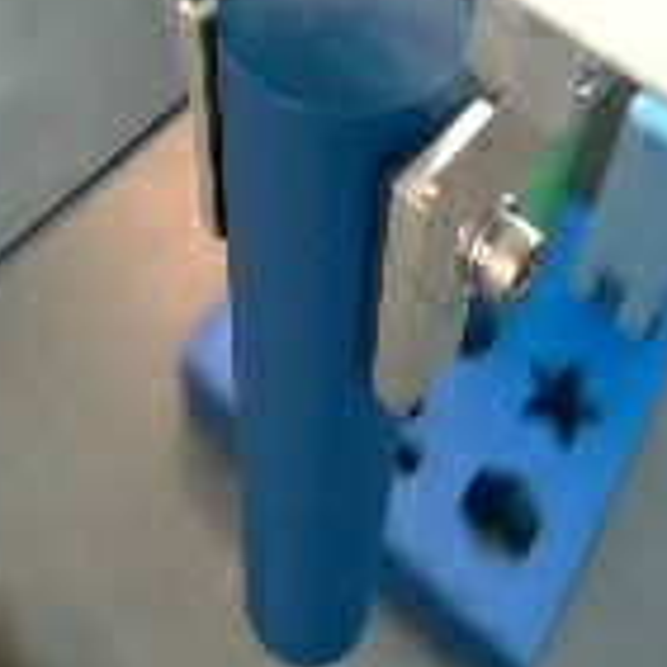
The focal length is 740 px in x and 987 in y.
From the lens, pixel (248, 201) is about 125 mm away.
Pixel (456, 267) has a depth from the camera of 117 mm.
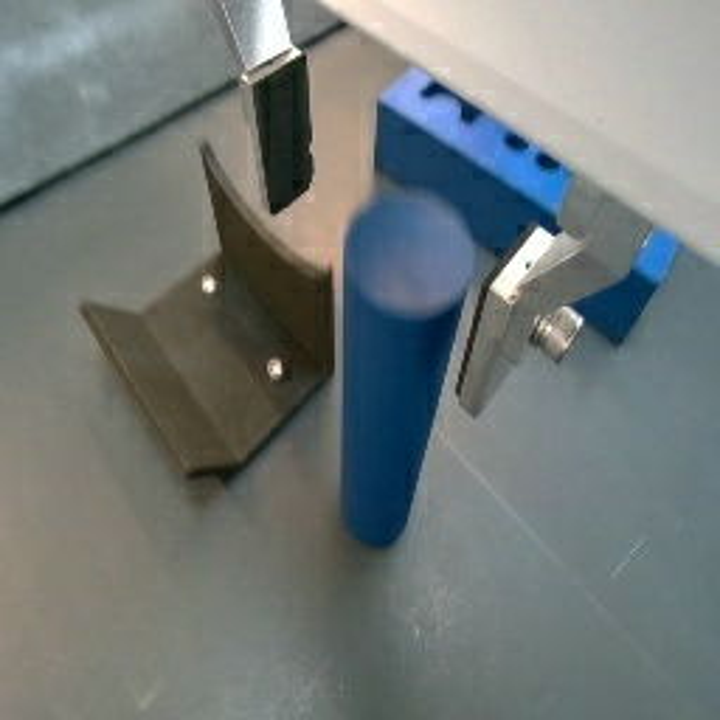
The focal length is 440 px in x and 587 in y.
From the lens, pixel (653, 330) is about 318 mm away.
Pixel (614, 181) has a depth from the camera of 71 mm.
